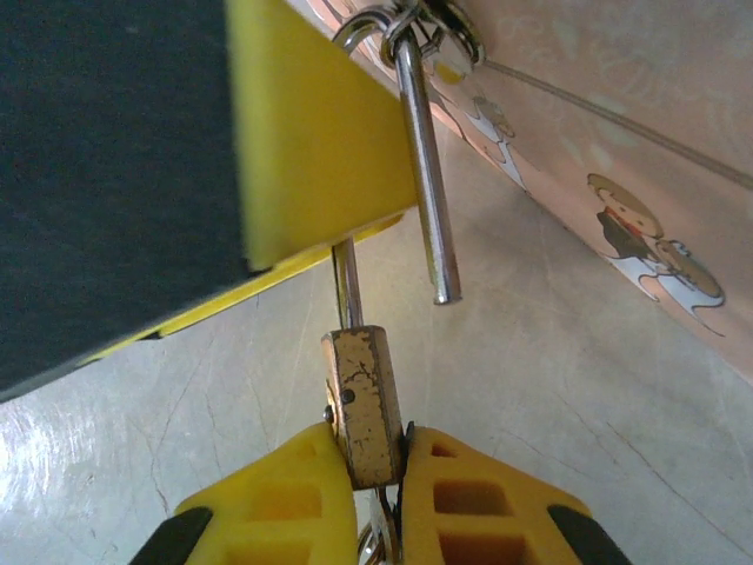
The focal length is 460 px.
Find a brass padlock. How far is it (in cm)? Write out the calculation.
Location: (361, 414)
Endpoints: (349, 329), (374, 486)
Span in pixels = sqrt((374 - 349)^2 + (486 - 329)^2) = 159 px
Actual span ≈ 2.5 cm
Depth = focal length * actual span / span in pixels = 460 * 2.5 / 159 = 7.2 cm
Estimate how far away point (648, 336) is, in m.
0.093
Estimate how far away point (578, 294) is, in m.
0.102
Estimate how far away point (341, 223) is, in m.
0.061
